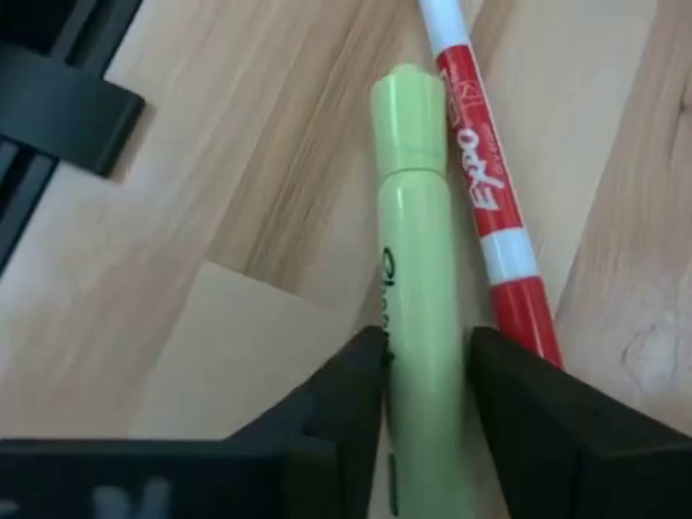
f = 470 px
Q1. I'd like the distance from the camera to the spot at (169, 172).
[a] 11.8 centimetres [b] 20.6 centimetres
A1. [a]

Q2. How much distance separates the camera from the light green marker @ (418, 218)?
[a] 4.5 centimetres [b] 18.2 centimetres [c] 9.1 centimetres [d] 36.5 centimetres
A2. [c]

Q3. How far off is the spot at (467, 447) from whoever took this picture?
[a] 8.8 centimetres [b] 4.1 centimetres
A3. [a]

